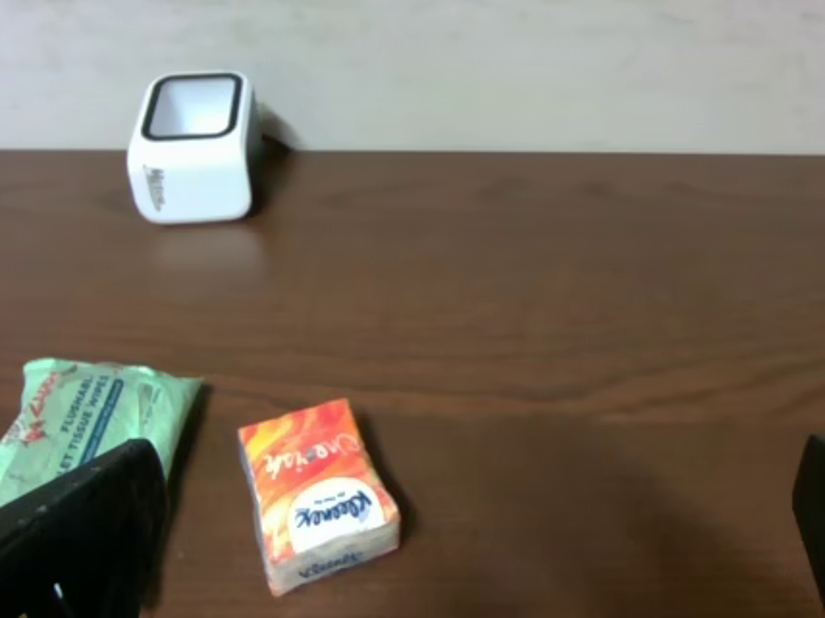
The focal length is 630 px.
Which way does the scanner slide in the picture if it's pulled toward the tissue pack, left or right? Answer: right
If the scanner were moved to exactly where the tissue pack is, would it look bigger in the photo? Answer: yes
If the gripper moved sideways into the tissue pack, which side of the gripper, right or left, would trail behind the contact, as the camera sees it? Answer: right
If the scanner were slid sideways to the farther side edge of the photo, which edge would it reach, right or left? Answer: right
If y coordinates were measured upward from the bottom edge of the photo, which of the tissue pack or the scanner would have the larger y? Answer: the scanner
